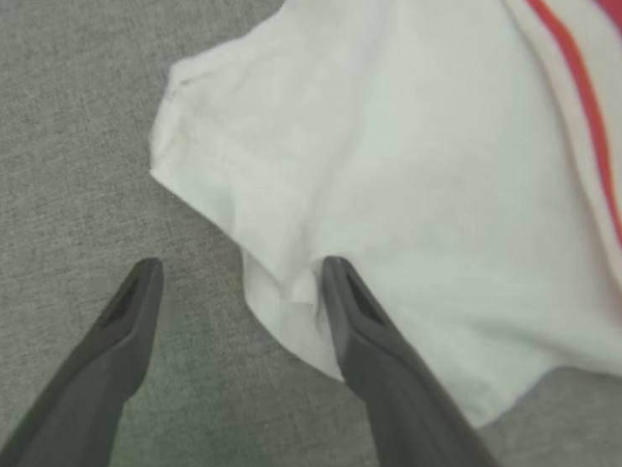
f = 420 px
1. At what distance from the camera does the surface at (579, 107) appear, in millimetres? Answer in a sentence.
It's about 118 millimeters away.
2. Okay, how far behind the surface at (373, 347) does the surface at (283, 370) sit, in millimetres? Tell me briefly.
About 26 millimeters further away.
3. Give the depth of the surface at (505, 122) relative to the camera. Report lengths in millimetres. Tell me briefly.
Estimated at 115 millimeters.
